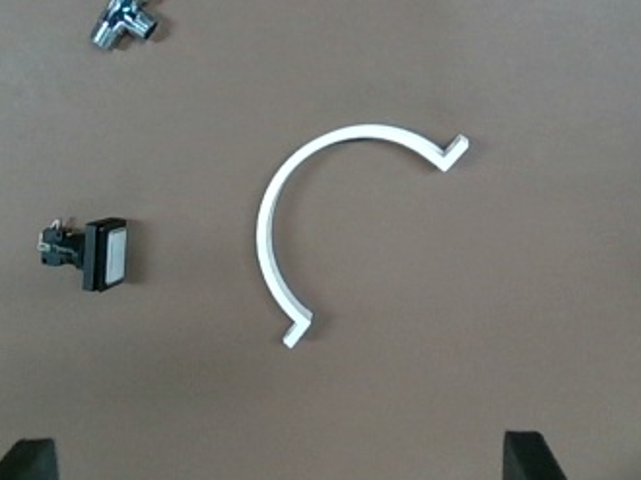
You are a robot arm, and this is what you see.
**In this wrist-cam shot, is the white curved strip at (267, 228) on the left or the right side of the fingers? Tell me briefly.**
Left for the white curved strip at (267, 228).

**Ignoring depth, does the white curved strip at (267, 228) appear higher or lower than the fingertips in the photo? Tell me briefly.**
In the photo, the white curved strip at (267, 228) appears higher than the fingertips.

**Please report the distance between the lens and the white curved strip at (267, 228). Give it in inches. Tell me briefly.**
About 21.5 inches.

